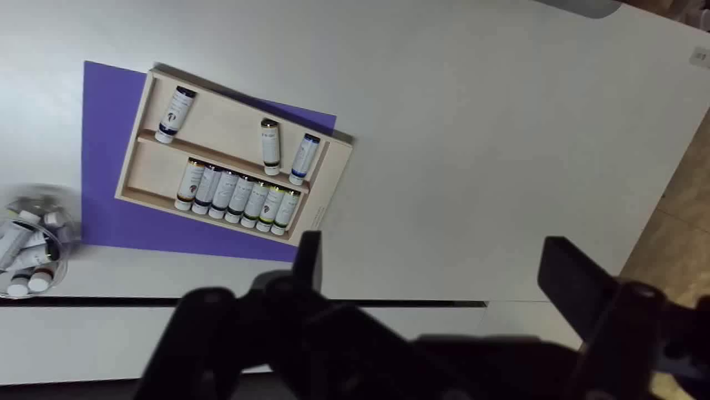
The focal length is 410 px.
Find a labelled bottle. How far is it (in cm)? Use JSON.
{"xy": [183, 96], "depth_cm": 52.2}
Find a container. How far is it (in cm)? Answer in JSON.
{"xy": [193, 173], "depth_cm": 56.8}
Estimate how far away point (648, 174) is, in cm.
85.2
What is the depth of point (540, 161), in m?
0.760
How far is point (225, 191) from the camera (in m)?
0.591
